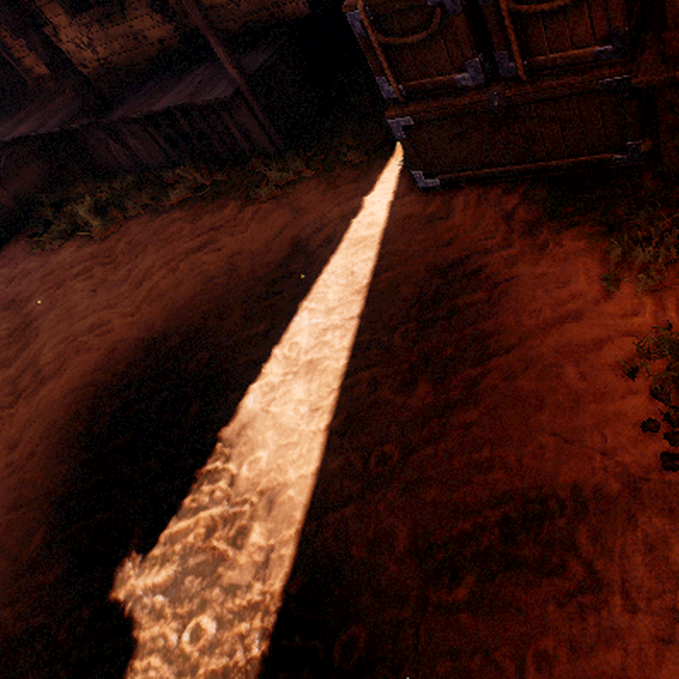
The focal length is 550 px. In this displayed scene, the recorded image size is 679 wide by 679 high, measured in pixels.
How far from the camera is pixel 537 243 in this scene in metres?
4.01

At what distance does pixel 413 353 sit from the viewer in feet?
13.0

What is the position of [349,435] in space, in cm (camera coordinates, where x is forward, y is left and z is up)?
(384, -10, -61)

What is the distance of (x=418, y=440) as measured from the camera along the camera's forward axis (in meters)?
3.55

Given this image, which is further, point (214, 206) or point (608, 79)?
point (214, 206)

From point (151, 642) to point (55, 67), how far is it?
7240 mm

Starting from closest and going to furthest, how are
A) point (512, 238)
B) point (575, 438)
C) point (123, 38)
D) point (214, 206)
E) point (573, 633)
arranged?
point (573, 633)
point (575, 438)
point (512, 238)
point (214, 206)
point (123, 38)

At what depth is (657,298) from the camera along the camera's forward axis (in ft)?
10.7

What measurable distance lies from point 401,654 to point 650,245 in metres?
2.90

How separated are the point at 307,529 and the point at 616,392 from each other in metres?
2.02

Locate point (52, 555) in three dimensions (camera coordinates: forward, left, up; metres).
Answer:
(4.53, 2.01, -1.49)

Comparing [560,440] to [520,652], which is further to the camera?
[560,440]

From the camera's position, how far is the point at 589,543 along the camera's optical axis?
2.73 metres

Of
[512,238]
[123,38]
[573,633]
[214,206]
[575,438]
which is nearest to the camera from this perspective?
[573,633]

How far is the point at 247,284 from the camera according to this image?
551cm

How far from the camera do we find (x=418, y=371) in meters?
3.87

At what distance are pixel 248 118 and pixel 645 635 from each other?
6.24m

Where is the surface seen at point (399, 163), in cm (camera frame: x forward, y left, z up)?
(563, -65, 191)

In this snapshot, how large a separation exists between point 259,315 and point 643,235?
329cm

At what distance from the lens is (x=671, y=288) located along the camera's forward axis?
3248mm

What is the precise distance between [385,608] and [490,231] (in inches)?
110

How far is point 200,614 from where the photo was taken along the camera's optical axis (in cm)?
361

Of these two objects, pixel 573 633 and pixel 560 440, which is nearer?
pixel 573 633
